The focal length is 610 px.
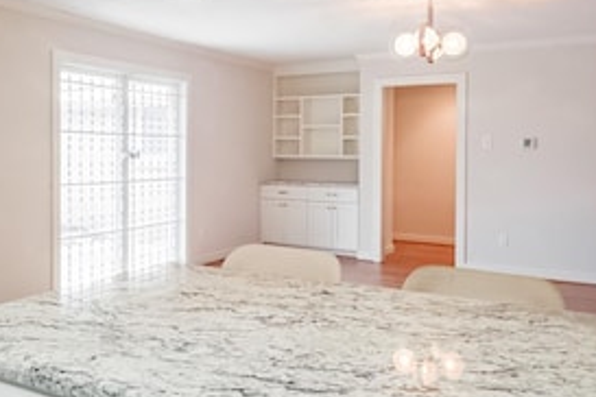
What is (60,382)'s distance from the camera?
964mm

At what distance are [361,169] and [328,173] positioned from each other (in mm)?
781

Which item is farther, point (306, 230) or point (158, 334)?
point (306, 230)

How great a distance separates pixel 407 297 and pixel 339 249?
5.66 metres

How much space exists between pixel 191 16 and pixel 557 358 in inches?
160

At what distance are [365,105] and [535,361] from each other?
5944 millimetres

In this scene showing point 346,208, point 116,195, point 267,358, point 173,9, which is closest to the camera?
point 267,358

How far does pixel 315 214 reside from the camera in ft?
24.0

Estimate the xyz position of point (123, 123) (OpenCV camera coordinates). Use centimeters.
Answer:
(-161, -69, 533)

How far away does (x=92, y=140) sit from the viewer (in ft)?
16.4

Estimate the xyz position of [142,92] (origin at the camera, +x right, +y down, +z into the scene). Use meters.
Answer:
(-1.50, -1.02, 5.59)

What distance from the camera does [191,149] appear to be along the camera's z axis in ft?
20.3

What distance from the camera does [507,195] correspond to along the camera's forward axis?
6.49 m

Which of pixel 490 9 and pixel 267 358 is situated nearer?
pixel 267 358

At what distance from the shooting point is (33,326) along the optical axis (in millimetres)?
1205

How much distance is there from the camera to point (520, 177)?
6422 mm

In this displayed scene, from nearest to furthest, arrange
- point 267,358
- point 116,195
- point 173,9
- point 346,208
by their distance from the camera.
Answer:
point 267,358
point 173,9
point 116,195
point 346,208

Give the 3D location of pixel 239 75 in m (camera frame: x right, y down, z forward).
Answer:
(-0.72, -1.45, 6.98)

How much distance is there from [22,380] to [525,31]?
5.63m

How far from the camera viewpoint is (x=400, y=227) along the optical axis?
30.1ft

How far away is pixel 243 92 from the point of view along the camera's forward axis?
7.09 metres

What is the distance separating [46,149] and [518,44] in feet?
14.9

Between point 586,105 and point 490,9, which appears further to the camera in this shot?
point 586,105
